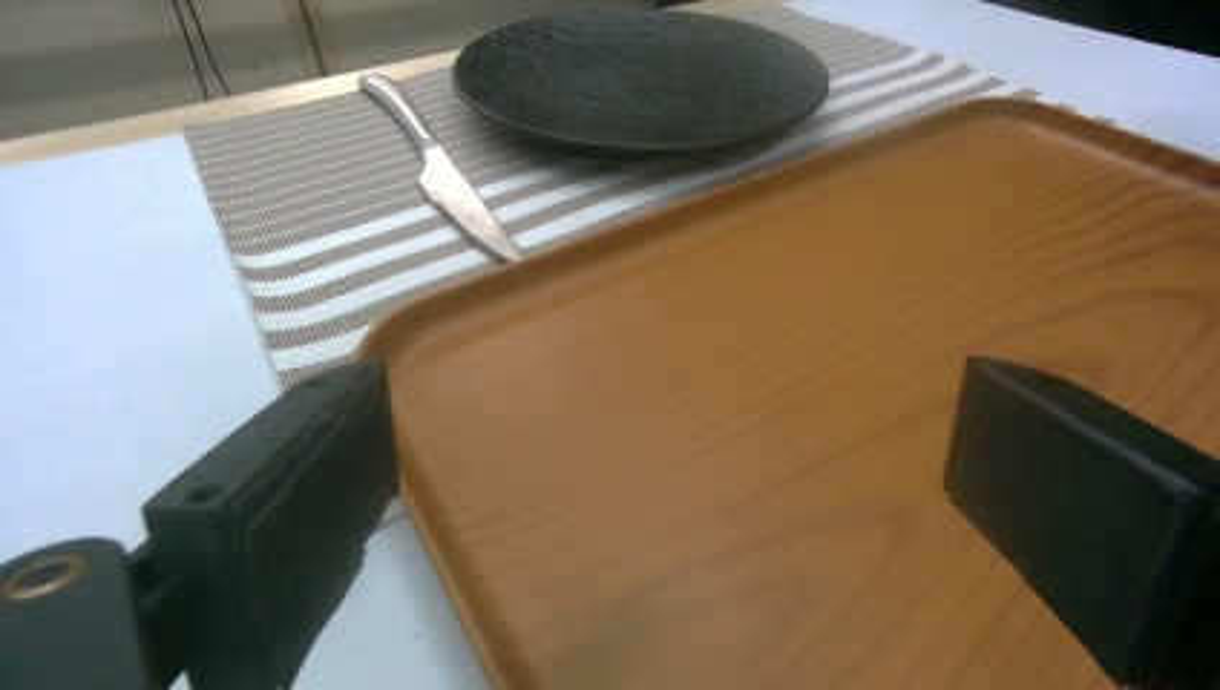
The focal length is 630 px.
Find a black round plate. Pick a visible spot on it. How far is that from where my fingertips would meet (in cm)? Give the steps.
Where the fingertips would meet: pixel (663, 386), depth ≈ 11.4 cm
Black round plate: pixel (611, 79), depth ≈ 37.1 cm
Ahead = object depth - fingertip depth = 37.1 - 11.4 = 25.7 cm
Right of the fingertips ≈ -0.9 cm
Down from the fingertips ≈ -16.6 cm
Straight-line distance = √(ahead² + right² + down²) = √(25.7² + (-0.9)² + (-16.6)²) = 30.6 cm
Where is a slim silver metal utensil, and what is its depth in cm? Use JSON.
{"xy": [450, 194], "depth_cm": 28.9}
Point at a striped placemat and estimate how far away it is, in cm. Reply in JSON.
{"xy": [343, 245], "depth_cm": 26.1}
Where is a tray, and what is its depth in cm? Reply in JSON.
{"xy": [674, 392], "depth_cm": 20.0}
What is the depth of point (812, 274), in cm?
24.5
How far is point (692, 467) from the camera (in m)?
0.180
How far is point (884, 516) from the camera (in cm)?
16.9
